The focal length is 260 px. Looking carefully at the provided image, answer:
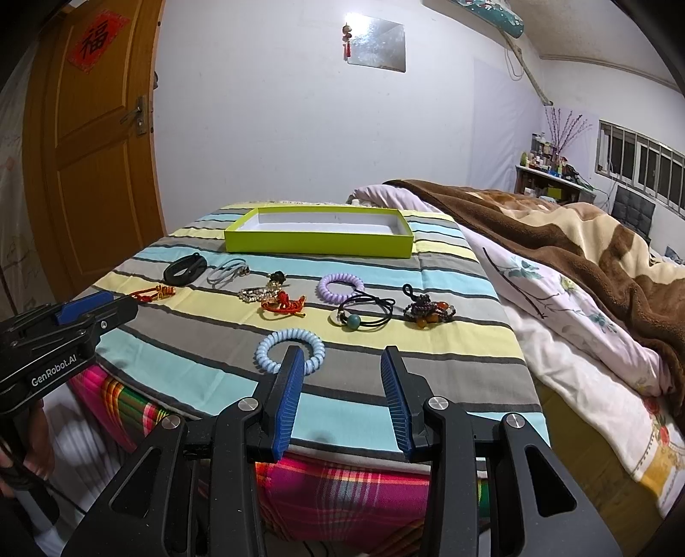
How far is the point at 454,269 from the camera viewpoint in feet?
1.090

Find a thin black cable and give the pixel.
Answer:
(66, 498)

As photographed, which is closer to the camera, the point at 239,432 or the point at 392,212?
the point at 239,432

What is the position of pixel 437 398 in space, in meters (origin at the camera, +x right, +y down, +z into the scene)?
(0.032, 0.037, 0.078)

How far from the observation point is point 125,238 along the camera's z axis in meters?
0.945

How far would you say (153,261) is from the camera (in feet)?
1.181

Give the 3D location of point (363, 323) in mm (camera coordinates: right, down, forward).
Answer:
(21, 33, 239)

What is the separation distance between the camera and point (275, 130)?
4.041ft

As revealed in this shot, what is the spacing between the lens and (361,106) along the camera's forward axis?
129.0 cm

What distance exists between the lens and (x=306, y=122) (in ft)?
4.130

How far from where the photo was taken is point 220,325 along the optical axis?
0.235 metres

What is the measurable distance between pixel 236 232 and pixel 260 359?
23.7cm

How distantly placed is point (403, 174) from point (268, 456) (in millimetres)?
1785

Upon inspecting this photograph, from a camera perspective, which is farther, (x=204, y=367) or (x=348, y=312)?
(x=348, y=312)

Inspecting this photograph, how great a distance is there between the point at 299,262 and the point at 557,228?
2.378 feet

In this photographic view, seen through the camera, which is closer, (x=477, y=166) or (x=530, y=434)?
(x=530, y=434)

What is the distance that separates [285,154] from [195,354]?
1.392m

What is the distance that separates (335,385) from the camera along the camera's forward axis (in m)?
0.182
